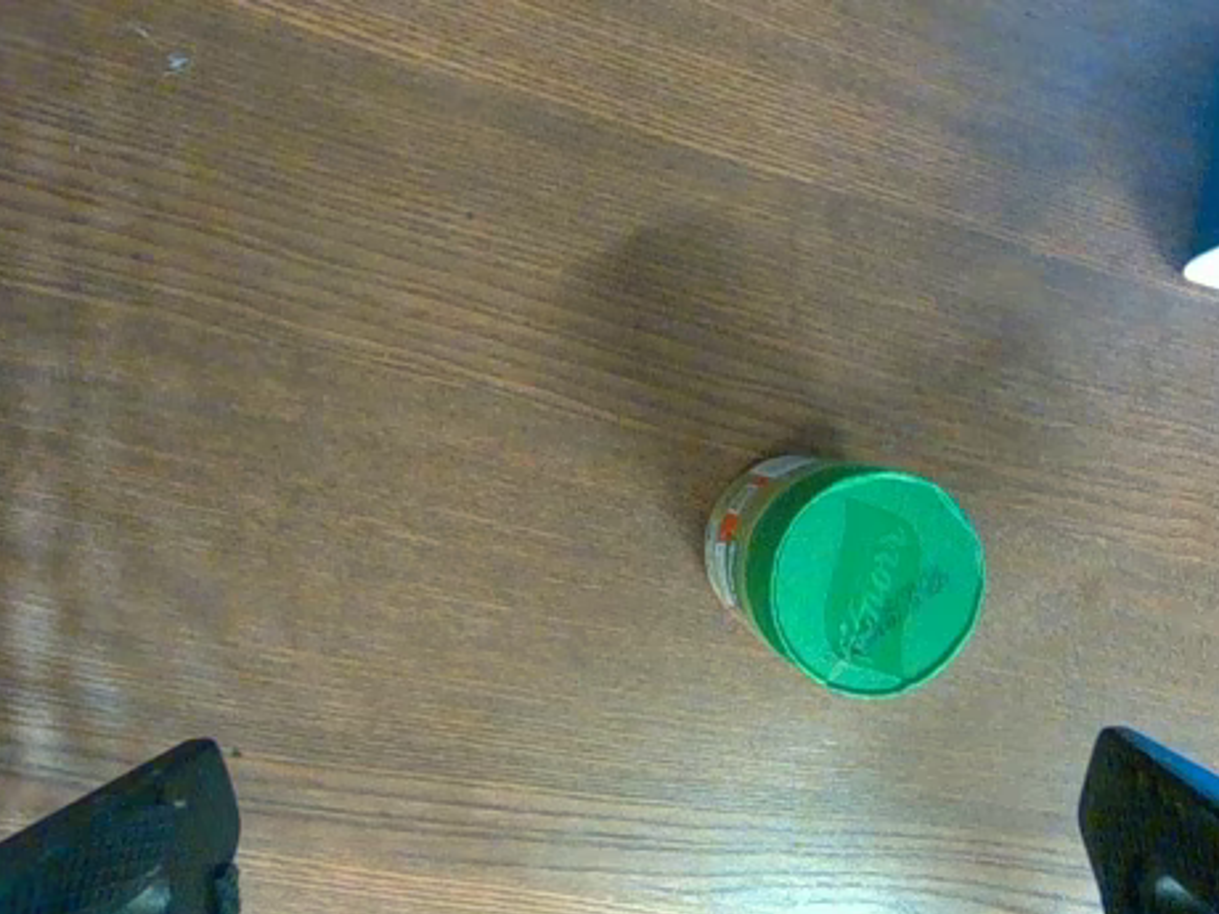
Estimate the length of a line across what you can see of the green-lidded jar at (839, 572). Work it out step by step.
Actual size ≈ 6.6 cm
Opposite edges: (767, 645), (932, 480)
Apparent size = sqrt((932 - 767)^2 + (645 - 480)^2) = 233 px
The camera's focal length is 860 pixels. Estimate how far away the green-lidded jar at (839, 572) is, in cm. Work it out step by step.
Depth = focal length * actual size / apparent size = 860 * 6.6 / 233 = 24.4 cm
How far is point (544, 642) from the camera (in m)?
0.313
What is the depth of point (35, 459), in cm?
27.9
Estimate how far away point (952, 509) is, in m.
0.246
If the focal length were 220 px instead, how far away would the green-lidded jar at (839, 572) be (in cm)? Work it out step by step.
Depth = focal length * actual size / apparent size = 220 * 6.6 / 233 = 6.2 cm
